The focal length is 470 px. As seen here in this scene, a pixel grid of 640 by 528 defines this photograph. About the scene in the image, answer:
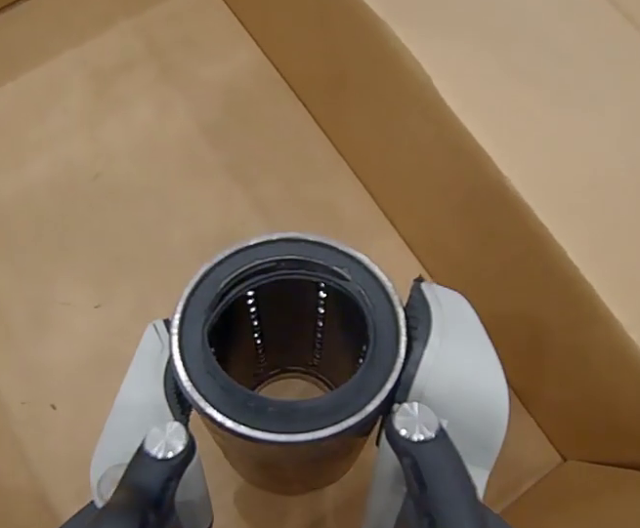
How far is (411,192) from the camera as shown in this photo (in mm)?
173

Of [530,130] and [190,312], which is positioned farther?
[530,130]

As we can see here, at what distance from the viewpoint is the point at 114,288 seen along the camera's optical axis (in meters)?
0.18

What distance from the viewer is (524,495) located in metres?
0.16

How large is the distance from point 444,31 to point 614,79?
0.273 feet

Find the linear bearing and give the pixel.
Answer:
(289, 371)

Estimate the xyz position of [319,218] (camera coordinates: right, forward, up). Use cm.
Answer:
(-0.2, 19.7, 1.8)

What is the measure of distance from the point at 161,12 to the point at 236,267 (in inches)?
6.85

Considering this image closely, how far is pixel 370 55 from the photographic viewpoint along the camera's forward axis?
0.16 m

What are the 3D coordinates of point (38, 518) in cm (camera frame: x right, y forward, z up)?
(-10.4, 15.5, -9.3)

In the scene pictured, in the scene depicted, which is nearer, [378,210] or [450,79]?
[450,79]

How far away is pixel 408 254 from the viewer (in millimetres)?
192

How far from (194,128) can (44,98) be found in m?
0.07

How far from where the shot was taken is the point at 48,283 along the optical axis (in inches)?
7.26

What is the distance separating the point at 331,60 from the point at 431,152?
5.5cm

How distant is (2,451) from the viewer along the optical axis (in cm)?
16.2

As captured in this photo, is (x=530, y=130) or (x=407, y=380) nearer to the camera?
(x=407, y=380)

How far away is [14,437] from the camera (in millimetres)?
164
